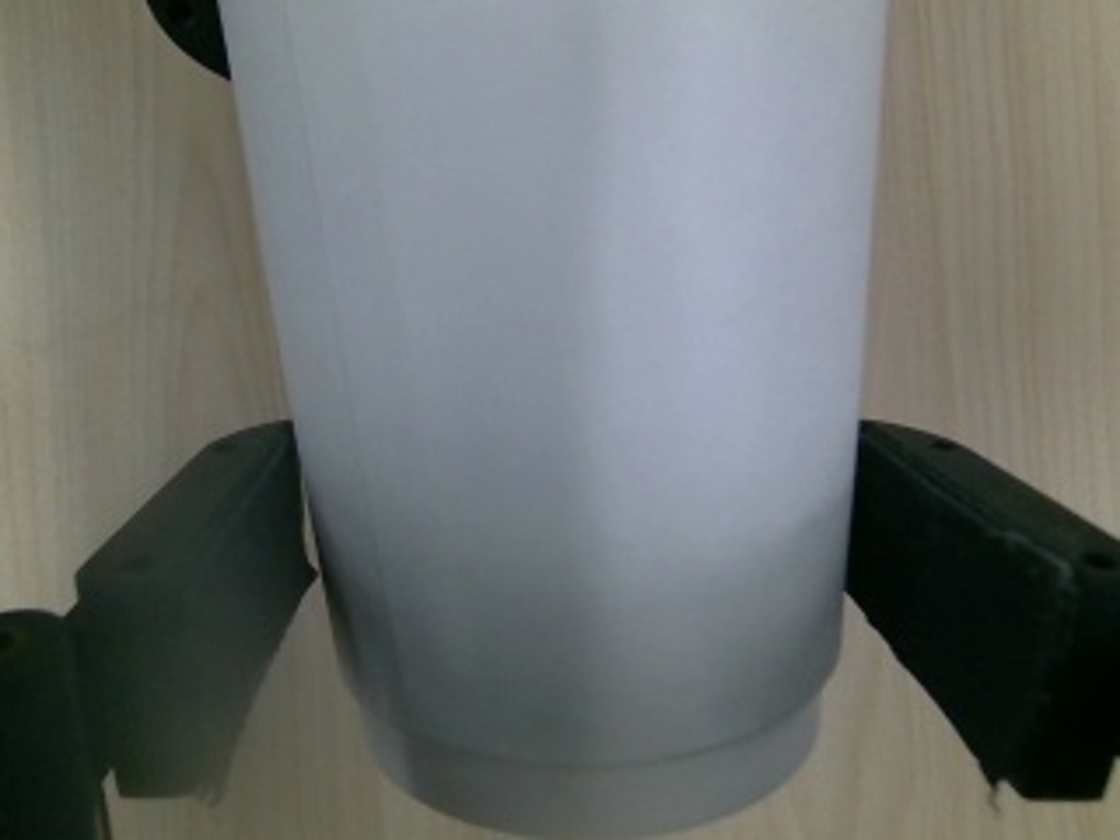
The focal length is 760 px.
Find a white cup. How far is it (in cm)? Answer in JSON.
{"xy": [561, 176], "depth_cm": 5.7}
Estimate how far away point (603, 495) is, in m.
0.066
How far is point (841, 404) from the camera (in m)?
0.074
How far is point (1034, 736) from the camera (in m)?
0.068
